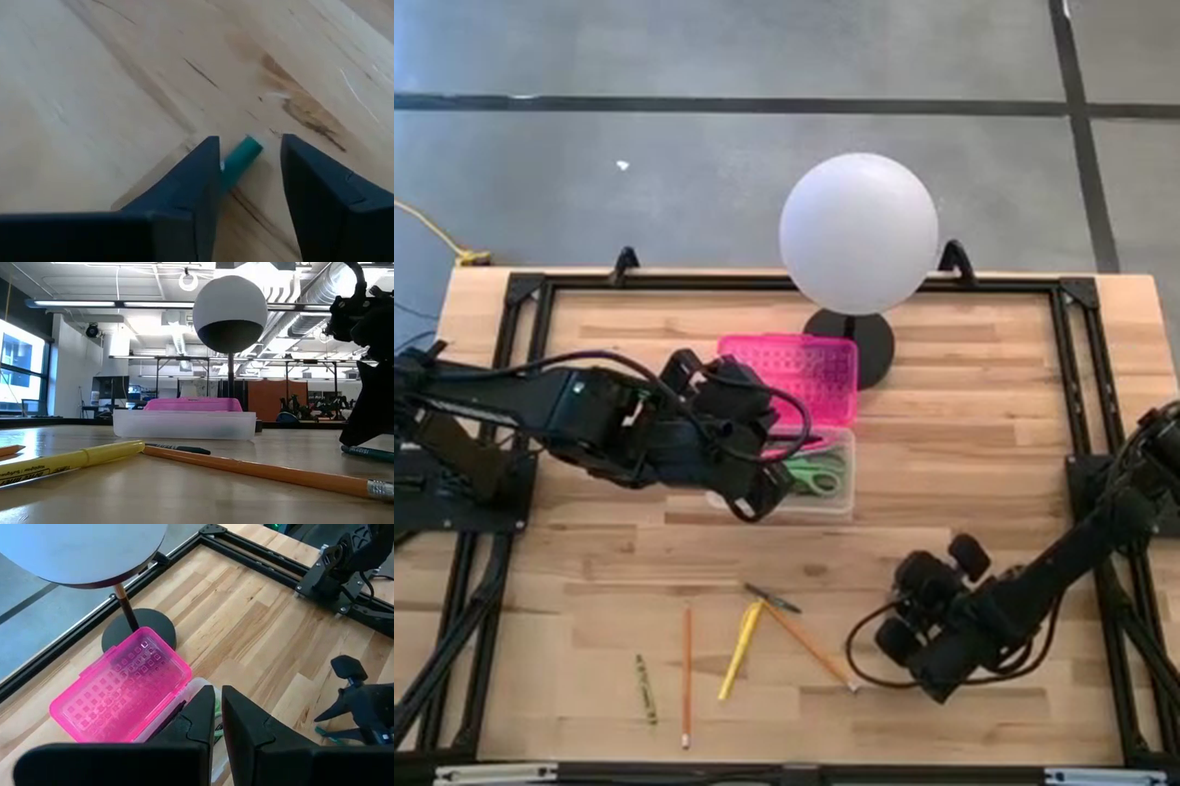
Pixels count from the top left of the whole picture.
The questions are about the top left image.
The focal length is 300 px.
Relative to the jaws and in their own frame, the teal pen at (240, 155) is 3 millimetres left, 8 millimetres down and 7 millimetres forward.
